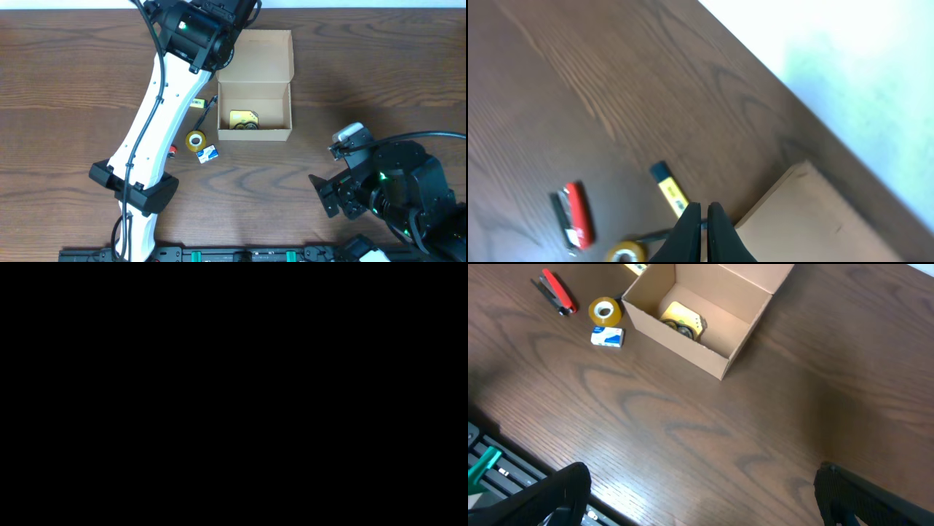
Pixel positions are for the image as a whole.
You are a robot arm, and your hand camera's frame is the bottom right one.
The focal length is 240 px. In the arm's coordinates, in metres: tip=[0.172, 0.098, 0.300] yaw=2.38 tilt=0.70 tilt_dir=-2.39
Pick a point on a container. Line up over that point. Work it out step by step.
Container: at (679, 344)
Going straight down, the gripper lands at: (691, 464)
Gap right in the picture ≈ -0.022 m
Gap up in the picture ≈ 0.191 m
Picture right, in the arm's axes = (cos(yaw), sin(yaw)) = (cos(2.38), sin(2.38)) = (-0.724, 0.690)
Picture up, in the arm's axes = (-sin(yaw), cos(yaw)) = (-0.690, -0.724)
Move = gap right × picture right + gap up × picture up = -0.022 × (-0.724, 0.690) + 0.191 × (-0.690, -0.724) = (-0.116, -0.153) m
Target = tip + move = (0.172, 0.098) + (-0.116, -0.153) = (0.056, -0.055) m
Distance to move = √((-0.116)² + (-0.153)²) = 0.192 m
Already lined up (within 0.02 m)? 0.192 ≥ 0.02, so no
